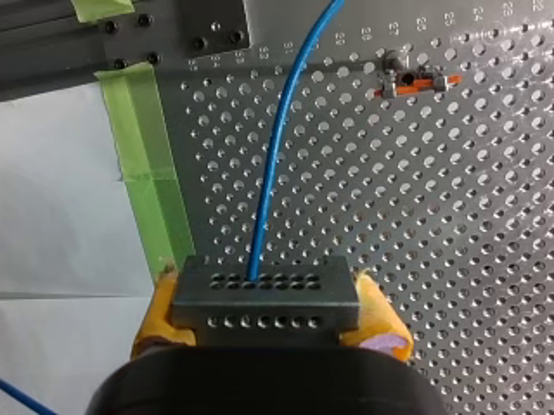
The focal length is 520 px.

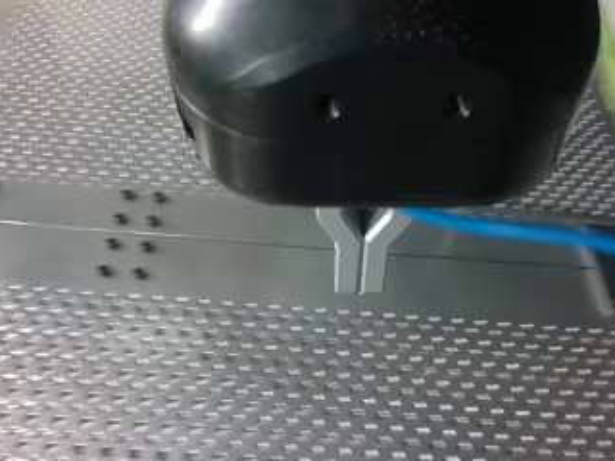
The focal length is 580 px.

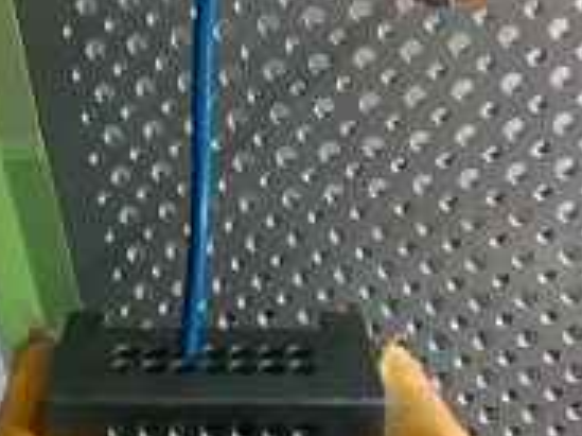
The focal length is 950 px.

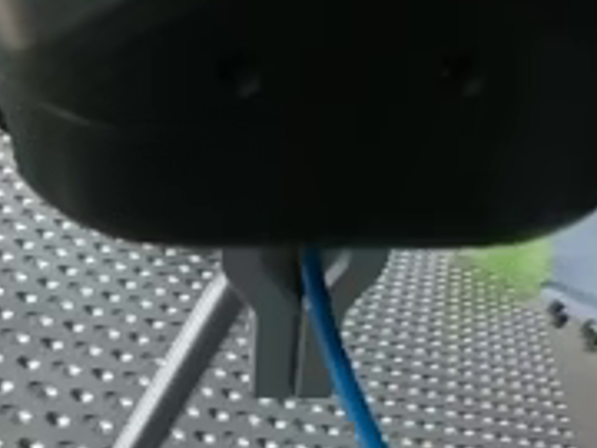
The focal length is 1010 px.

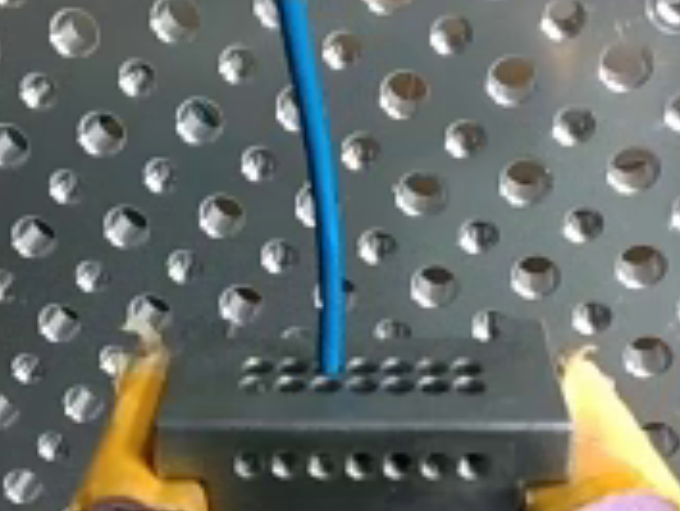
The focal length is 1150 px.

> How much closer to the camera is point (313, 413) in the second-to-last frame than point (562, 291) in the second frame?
0.138 meters
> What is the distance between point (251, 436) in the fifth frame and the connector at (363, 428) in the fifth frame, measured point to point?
Approximately 0.011 meters
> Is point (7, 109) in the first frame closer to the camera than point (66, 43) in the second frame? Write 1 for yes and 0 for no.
1
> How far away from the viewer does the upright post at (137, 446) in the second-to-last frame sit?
Approximately 0.186 meters
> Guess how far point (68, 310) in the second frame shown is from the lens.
Approximately 0.491 meters
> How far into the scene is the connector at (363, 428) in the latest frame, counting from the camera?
Approximately 0.112 meters
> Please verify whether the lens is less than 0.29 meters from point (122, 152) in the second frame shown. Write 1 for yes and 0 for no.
0
